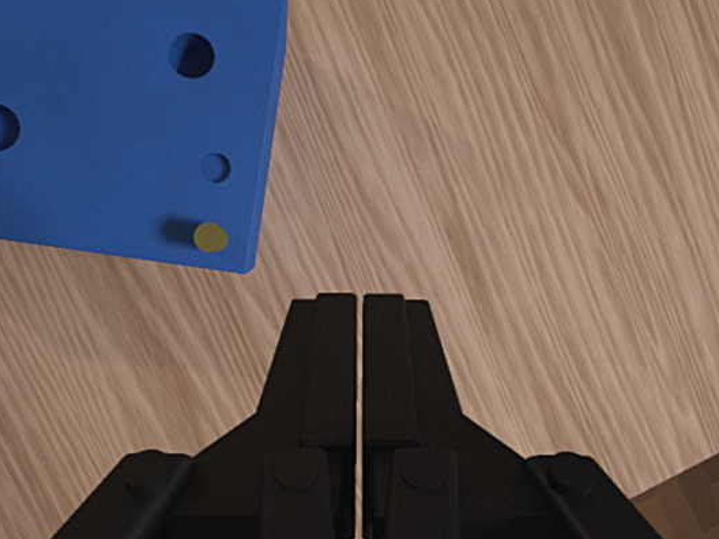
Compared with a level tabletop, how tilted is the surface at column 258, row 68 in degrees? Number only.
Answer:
0
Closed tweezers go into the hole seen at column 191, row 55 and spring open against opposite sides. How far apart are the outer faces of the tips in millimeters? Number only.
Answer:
16
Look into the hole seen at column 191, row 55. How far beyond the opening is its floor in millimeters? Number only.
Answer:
18
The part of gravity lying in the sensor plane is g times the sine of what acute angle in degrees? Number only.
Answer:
8
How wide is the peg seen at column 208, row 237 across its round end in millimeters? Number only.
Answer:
10
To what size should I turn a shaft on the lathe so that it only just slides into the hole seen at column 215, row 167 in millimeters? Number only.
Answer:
11
